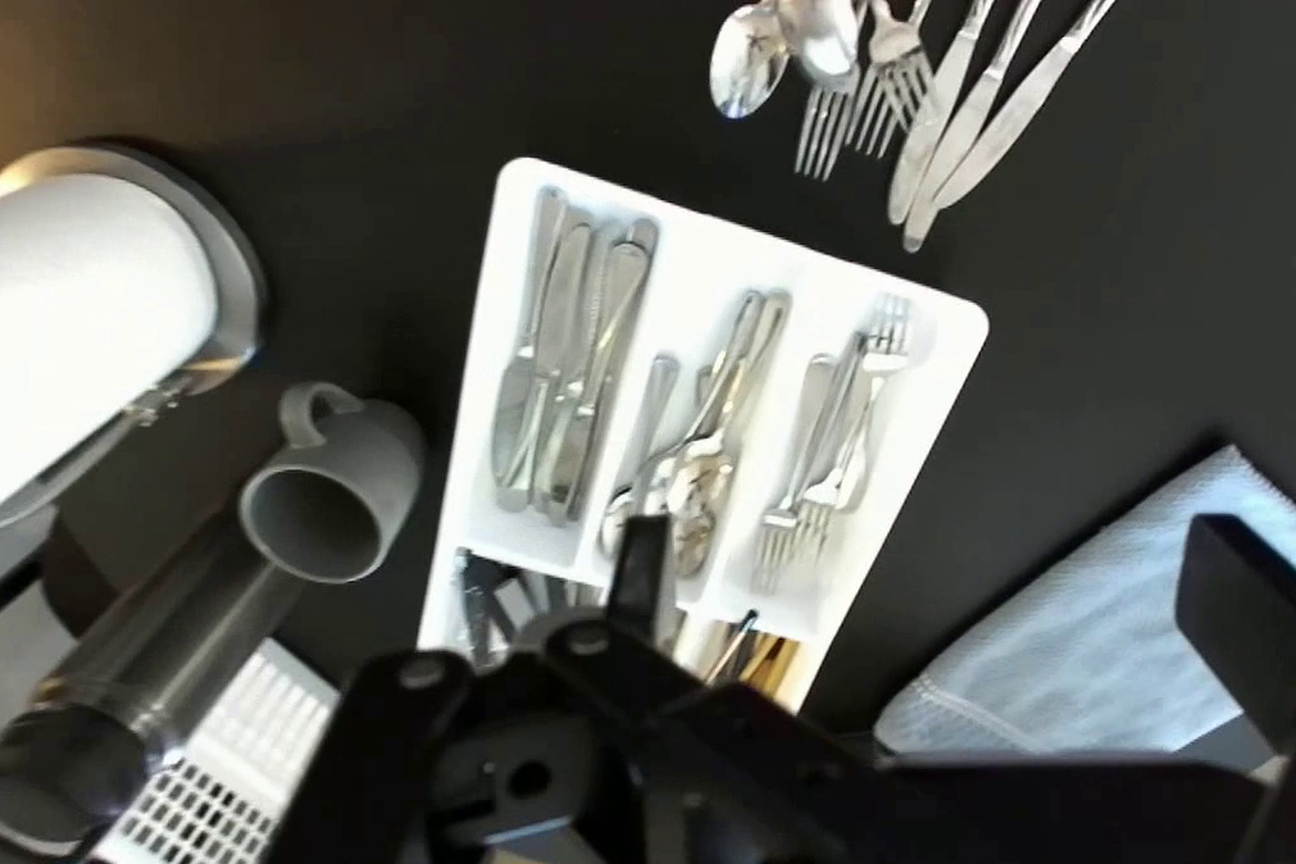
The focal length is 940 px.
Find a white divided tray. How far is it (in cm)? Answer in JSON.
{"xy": [887, 506], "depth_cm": 62.5}
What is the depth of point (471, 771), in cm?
11.0
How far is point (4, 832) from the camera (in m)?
0.489
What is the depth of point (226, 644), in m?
0.607
